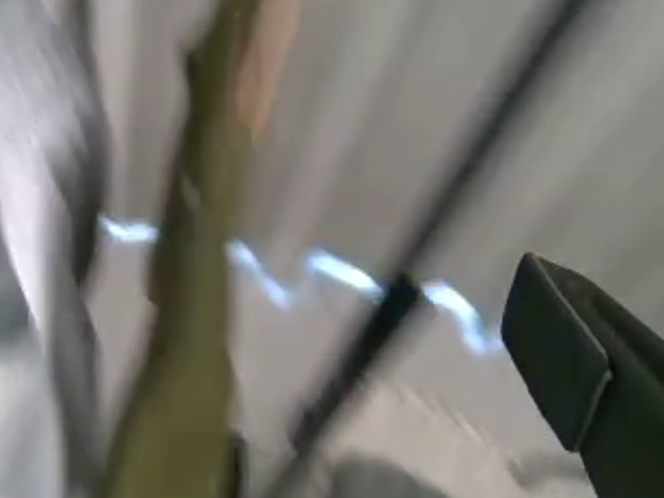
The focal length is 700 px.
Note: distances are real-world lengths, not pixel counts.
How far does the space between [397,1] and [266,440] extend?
74.9cm

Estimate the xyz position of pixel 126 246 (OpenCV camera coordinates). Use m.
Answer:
(-0.426, -0.007, 1.406)

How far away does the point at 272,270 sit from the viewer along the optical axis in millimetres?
1458

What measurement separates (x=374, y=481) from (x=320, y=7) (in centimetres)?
67.9

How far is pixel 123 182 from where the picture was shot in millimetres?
1314

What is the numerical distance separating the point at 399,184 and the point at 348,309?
31.7 centimetres

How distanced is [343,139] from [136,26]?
1.247 feet

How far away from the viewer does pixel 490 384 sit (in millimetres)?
1500

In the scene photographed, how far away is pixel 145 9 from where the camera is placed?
41.11 inches

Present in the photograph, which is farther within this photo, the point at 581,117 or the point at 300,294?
the point at 300,294

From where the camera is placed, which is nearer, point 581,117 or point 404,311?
point 404,311

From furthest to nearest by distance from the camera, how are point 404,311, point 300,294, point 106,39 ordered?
point 300,294 > point 106,39 > point 404,311

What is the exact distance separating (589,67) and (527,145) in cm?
16.4

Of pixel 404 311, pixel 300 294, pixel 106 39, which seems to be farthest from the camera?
pixel 300 294

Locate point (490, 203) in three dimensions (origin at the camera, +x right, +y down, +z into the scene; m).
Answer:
(0.276, -0.080, 1.336)

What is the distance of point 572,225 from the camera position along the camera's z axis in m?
1.327

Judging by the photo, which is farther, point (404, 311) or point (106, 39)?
point (106, 39)

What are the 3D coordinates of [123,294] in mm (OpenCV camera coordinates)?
(-410, 87, 1336)

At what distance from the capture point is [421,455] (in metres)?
0.902

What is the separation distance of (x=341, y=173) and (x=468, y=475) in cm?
58.5

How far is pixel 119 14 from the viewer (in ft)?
3.446

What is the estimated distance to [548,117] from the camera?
1.174 meters

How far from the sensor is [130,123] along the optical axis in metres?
1.221
